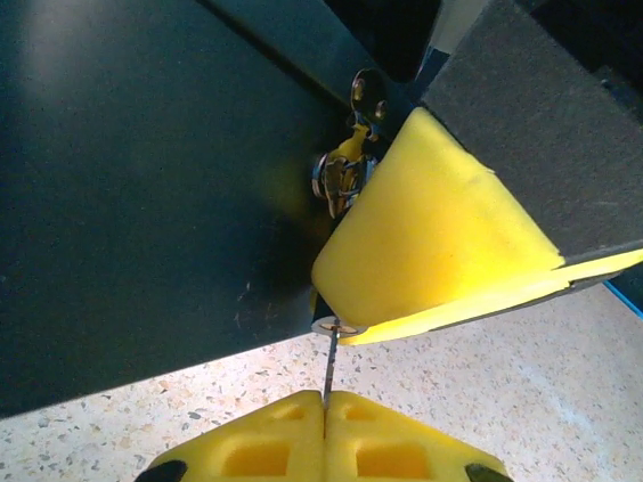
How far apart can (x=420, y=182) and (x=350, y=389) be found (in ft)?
0.584

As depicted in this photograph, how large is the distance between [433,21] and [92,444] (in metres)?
0.178

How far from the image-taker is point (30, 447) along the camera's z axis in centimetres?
14.1

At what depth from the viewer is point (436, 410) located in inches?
9.95

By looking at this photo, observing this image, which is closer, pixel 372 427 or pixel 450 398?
pixel 372 427

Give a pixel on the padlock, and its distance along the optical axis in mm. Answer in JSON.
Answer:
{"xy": [341, 177], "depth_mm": 104}

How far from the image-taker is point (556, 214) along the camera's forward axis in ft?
0.232

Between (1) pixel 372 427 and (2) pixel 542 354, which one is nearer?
(1) pixel 372 427

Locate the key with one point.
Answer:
(330, 367)

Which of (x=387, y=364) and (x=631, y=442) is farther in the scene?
(x=631, y=442)

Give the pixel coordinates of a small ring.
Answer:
(338,326)

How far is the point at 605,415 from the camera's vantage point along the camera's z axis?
13.71 inches

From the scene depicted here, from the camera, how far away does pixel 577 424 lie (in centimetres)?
31.8

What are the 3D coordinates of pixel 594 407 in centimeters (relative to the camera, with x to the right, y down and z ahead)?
(21.7, 13.2, 34.8)

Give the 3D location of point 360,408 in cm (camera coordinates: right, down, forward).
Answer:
(0.7, 3.1, 8.1)

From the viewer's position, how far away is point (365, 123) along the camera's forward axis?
0.108 metres

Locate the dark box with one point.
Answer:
[125, 207]

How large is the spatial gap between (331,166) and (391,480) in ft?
0.215

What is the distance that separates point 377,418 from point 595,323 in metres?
0.496

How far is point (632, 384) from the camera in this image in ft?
1.360

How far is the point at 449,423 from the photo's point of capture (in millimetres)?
251
